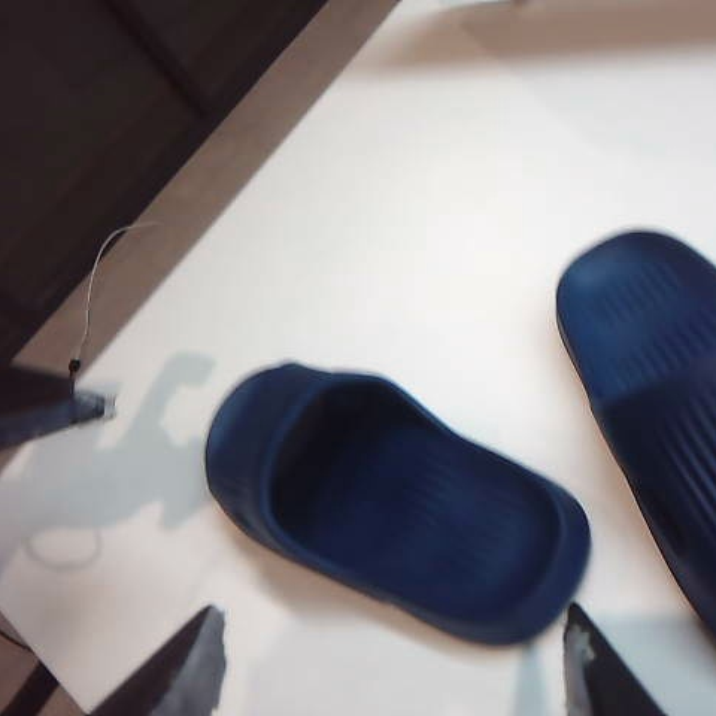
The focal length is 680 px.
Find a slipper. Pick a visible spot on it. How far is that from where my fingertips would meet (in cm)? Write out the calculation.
Where the fingertips would meet: pixel (395, 619), depth ≈ 9.6 cm
Slipper: pixel (328, 466), depth ≈ 40.7 cm
Forward = object depth - fingertip depth = 40.7 - 9.6 = 31.1 cm
Right of the fingertips ≈ -6.9 cm
Down from the fingertips ≈ 2.9 cm
Straight-line distance = √(forward² + right² + down²) = √(31.1² + (-6.9)² + 2.9²) = 32.0 cm
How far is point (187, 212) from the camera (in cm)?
234.4
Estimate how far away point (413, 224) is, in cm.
54.7
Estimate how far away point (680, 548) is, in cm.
27.3
